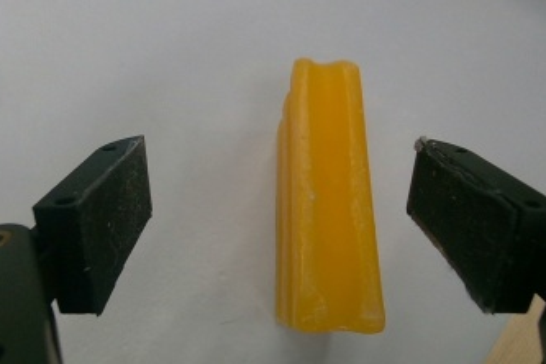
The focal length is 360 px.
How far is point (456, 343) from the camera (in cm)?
17.5
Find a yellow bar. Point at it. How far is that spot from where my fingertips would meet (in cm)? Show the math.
Where the fingertips would meet: at (273, 152), depth ≈ 10.8 cm
Yellow bar: at (328, 274), depth ≈ 12.5 cm
Ahead = object depth - fingertip depth = 12.5 - 10.8 = 1.7 cm
Right of the fingertips ≈ 2.0 cm
Down from the fingertips ≈ 4.2 cm
Total distance = √(ahead² + right² + down²) = √(1.7² + 2.0² + 4.2²) = 5.0 cm
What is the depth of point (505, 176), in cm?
8.1
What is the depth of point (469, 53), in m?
0.247
